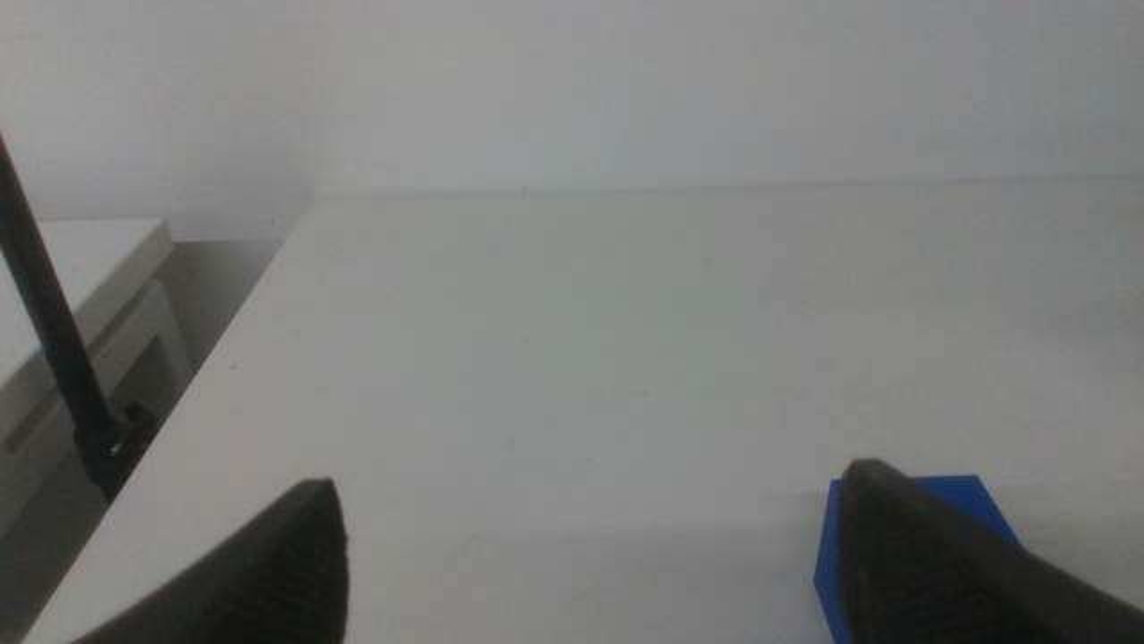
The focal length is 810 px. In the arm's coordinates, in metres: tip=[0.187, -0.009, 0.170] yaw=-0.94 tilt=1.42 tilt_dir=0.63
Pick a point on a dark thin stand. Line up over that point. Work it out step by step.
Dark thin stand: at (54, 340)
Spot straight below the gripper: below the picture
Offset right in the picture ≈ -0.261 m
Offset up in the picture ≈ 0.263 m
Picture right, in the arm's axes = (cos(yaw), sin(yaw)) = (cos(-0.94), sin(-0.94)) = (0.590, -0.808)
Picture up, in the arm's axes = (-sin(yaw), cos(yaw)) = (0.808, 0.590)
Move = offset right × picture right + offset up × picture up = -0.261 × (0.590, -0.808) + 0.263 × (0.808, 0.590) = (0.059, 0.366) m
New position = tip + move = (0.187, -0.009) + (0.059, 0.366) = (0.246, 0.357) m
Length of the move = √(0.059² + 0.366²) = 0.371 m
Lined up already (within 0.02 m)? 0.371 ≥ 0.02, so no
